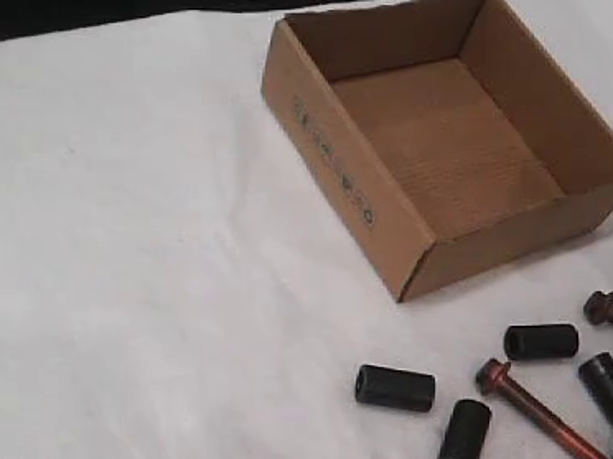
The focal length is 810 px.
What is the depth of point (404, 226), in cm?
37.7
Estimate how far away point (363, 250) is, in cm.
41.4
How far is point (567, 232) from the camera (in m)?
0.455
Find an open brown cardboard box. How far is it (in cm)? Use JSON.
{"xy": [353, 194], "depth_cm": 40.5}
